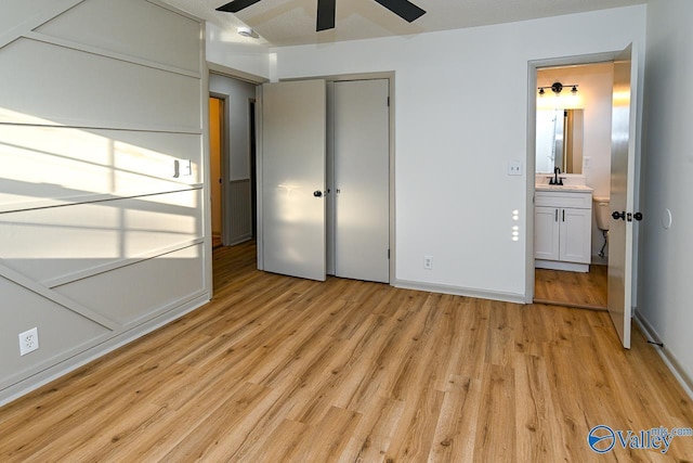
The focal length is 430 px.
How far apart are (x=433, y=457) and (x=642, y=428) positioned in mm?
1027

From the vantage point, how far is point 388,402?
2258mm

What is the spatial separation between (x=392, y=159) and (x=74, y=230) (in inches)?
107

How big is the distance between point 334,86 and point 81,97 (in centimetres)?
245

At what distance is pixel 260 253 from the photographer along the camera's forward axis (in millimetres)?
4871

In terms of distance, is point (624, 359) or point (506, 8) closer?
point (624, 359)

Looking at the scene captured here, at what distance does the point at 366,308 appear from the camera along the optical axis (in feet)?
12.1

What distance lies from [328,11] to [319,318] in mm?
2229

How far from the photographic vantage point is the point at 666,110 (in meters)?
2.78

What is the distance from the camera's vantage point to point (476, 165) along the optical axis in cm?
383

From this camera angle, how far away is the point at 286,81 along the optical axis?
453cm

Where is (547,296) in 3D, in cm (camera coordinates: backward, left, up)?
(-395, -185, -60)

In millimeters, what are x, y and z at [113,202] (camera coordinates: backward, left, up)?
(-2801, 1521, 191)

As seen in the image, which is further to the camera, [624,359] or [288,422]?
[624,359]

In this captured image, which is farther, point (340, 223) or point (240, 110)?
point (240, 110)

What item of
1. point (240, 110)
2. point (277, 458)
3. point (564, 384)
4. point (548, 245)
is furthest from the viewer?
point (240, 110)

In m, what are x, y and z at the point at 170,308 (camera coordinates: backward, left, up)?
(-3.35, 1.37, -0.60)

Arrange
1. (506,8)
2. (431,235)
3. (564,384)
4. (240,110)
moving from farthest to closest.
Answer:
(240,110)
(431,235)
(506,8)
(564,384)

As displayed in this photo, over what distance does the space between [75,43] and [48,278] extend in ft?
4.46

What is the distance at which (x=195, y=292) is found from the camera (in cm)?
363

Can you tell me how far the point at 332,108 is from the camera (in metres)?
4.43

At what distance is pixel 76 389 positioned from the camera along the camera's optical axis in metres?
2.38

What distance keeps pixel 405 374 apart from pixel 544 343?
1.10 metres
